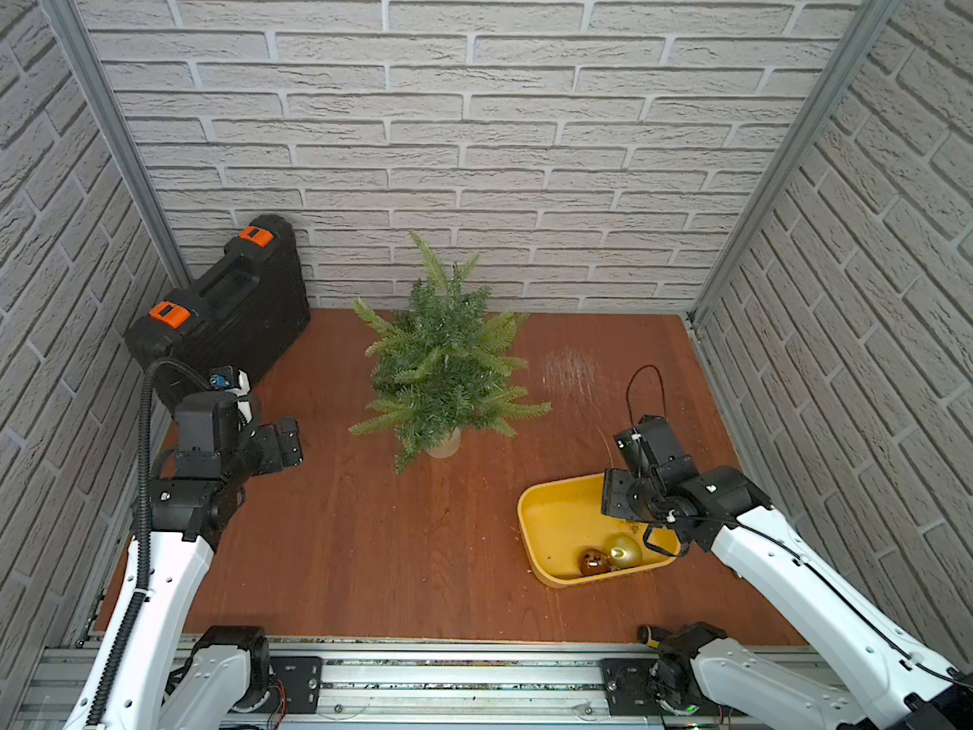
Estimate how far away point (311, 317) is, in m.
1.22
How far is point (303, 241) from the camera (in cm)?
112.2
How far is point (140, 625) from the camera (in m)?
0.44
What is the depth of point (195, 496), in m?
0.51
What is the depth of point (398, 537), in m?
0.90
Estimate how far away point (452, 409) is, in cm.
77.0
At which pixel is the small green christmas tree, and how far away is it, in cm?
(436, 371), 82.8 cm
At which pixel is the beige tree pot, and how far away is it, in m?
(451, 445), 0.970 m
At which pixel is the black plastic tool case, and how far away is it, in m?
(241, 310), 0.935 m
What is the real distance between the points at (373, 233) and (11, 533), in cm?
78.6
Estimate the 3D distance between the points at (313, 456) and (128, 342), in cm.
37.1
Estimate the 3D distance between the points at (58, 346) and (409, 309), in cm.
53.3
